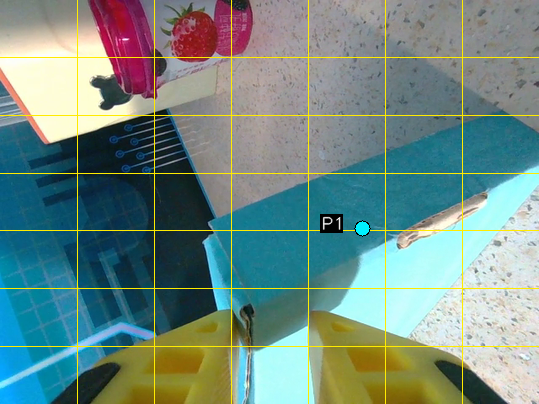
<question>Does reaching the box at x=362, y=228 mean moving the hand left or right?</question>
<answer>right</answer>
